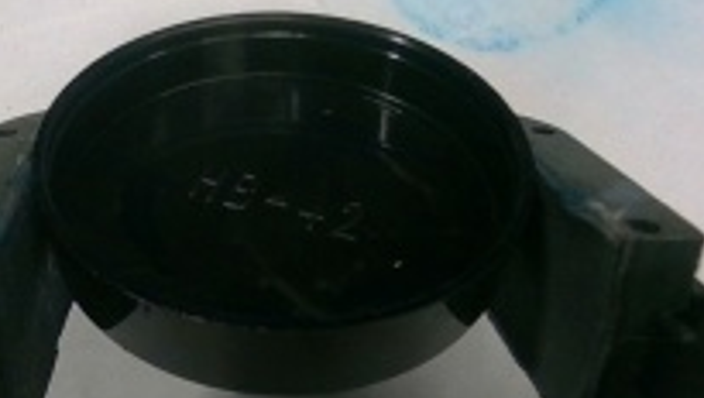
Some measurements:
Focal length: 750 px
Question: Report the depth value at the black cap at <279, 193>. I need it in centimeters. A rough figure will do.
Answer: Depth: 10 cm.

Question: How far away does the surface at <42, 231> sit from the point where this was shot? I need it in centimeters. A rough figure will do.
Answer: 9 cm from the camera.

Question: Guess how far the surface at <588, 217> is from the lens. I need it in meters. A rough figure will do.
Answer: Around 0.09 m.

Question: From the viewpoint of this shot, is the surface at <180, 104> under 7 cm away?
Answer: No

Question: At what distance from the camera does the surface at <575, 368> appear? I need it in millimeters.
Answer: Roughly 87 mm from the viewpoint.

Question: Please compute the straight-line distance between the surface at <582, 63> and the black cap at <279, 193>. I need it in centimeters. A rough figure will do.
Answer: Roughly 8 cm in a straight line.

